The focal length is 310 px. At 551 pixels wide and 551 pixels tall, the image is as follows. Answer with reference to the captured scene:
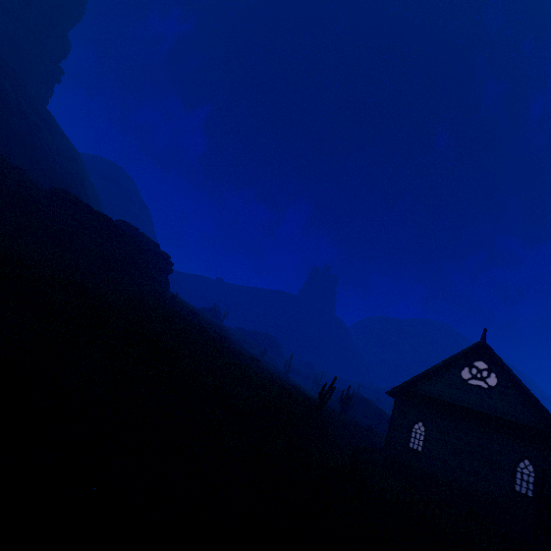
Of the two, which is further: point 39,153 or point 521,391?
point 39,153

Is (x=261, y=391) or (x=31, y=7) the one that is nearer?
(x=261, y=391)

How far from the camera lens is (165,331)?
825 inches

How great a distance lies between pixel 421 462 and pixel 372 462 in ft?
11.0

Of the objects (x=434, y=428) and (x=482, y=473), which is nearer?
(x=482, y=473)

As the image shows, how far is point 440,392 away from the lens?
2176cm

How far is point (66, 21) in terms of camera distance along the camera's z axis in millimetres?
58154

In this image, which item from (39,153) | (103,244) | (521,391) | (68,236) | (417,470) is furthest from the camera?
(39,153)

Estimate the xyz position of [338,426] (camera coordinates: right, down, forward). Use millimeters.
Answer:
(5882, 14141, 28946)

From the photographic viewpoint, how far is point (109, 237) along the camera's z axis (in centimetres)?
3432

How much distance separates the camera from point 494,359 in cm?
2078

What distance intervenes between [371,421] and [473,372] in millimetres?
27003

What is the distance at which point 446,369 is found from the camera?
2207cm

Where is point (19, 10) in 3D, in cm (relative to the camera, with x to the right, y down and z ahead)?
(-4157, -4304, 5339)

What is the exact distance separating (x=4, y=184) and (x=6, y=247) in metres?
11.5

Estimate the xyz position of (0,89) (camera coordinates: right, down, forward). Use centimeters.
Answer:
(-3584, -2420, 4284)

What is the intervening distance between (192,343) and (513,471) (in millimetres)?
21068

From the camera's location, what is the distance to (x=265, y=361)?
6285 centimetres

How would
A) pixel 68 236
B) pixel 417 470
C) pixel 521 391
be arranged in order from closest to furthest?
1. pixel 521 391
2. pixel 417 470
3. pixel 68 236

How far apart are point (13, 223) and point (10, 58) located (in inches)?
1946

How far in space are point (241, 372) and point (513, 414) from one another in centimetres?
1730

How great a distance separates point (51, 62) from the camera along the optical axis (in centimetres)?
5721

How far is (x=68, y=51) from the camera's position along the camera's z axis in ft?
195
